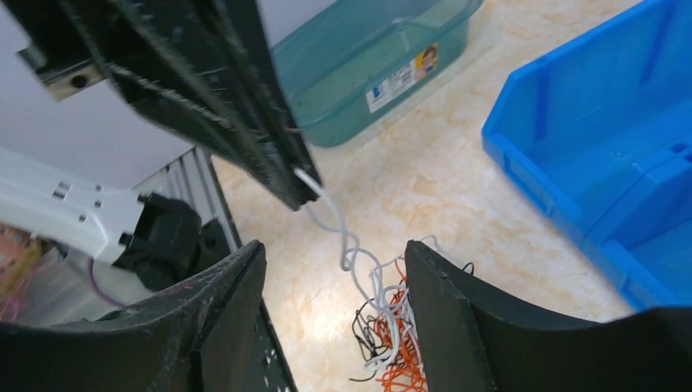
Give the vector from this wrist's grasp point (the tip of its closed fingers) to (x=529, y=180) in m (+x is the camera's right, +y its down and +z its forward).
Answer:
(0.182, -0.038, 0.193)

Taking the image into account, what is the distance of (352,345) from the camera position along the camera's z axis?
362 millimetres

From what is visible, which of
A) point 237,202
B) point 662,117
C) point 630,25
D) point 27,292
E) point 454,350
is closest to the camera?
point 454,350

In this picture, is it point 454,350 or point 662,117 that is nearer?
point 454,350

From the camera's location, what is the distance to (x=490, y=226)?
14.97 inches

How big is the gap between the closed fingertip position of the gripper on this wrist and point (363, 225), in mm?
292

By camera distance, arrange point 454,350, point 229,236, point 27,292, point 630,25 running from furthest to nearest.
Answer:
point 27,292 > point 229,236 > point 630,25 > point 454,350

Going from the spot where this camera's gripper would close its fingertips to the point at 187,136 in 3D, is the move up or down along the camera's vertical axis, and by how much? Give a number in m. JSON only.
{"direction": "up", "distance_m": 0.045}

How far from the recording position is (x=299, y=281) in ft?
1.40

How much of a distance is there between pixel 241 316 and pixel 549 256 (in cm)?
32.8

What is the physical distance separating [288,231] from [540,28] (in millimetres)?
476

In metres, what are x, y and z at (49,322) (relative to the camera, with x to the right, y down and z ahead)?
(-0.453, 0.188, 0.531)

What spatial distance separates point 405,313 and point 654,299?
0.20 m

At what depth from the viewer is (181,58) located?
0.311 ft

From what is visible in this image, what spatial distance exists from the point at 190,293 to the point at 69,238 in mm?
309

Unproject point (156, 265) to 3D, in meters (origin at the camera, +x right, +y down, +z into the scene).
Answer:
(-0.190, 0.067, 0.351)

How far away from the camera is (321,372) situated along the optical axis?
35.7 cm

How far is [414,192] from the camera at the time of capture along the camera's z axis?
17.31 inches

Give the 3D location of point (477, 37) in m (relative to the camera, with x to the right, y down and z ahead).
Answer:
(0.211, -0.258, 0.562)

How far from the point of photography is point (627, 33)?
0.34 metres

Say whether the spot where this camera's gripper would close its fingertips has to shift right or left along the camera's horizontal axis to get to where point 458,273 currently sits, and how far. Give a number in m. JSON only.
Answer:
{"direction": "right", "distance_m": 0.037}

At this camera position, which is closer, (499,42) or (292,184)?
(292,184)

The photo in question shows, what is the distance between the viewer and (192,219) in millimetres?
395

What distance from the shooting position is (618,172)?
359 millimetres

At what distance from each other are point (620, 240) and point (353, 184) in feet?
0.97

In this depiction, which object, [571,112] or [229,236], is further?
[229,236]

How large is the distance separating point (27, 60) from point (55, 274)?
0.64 metres
